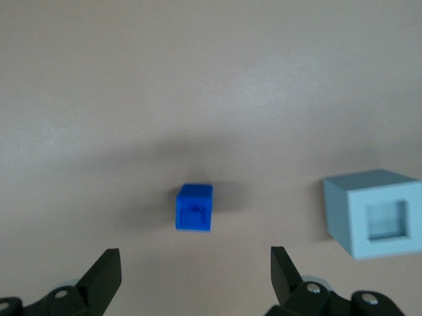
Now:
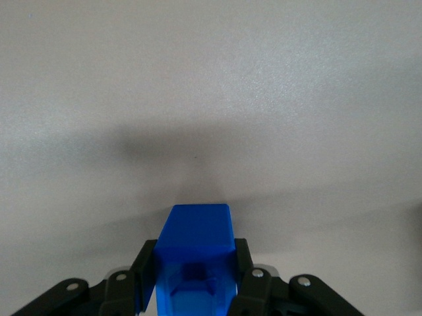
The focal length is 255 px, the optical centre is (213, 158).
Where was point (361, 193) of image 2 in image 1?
[284, 177]
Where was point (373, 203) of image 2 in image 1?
[291, 182]
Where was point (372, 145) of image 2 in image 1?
[288, 151]
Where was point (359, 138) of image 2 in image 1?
[281, 148]
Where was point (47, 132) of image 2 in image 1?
[121, 147]
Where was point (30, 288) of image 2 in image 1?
[108, 231]
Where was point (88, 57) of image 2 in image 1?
[142, 110]
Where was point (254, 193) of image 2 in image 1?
[227, 177]
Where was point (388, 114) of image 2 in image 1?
[295, 136]
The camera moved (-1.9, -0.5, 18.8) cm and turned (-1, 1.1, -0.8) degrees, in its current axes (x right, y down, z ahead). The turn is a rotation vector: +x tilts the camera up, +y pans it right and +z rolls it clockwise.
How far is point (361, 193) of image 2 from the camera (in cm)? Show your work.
Match in image 1: (284, 177)
Lens distortion: small
Without the rotation = (284, 177) rotated by (1, -1.1, 0.8) degrees = (278, 173)
Parallax in x = 278 − 361 = -83 px
Pixels from centre = 278 − 213 = 65 px
Depth = (focal length × move right − pixels from centre × move ahead) ÷ parallax = (255 × (-1.9) − 65 × 18.8) ÷ (-83) = (-484.5 − 1222) ÷ (-83) = -1706.5 ÷ (-83) = 20.6 cm
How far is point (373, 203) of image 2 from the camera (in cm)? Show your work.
Match in image 1: (291, 182)
Lens distortion: small
Without the rotation = (291, 182) rotated by (1, -1.1, 0.8) degrees = (285, 178)
Parallax in x = 285 − 373 = -88 px
Pixels from centre = 285 − 213 = 72 px
Depth = (focal length × move right − pixels from centre × move ahead) ÷ parallax = (255 × (-1.9) − 72 × 18.8) ÷ (-88) = (-484.5 − 1353.6) ÷ (-88) = -1838.1 ÷ (-88) = 20.9 cm
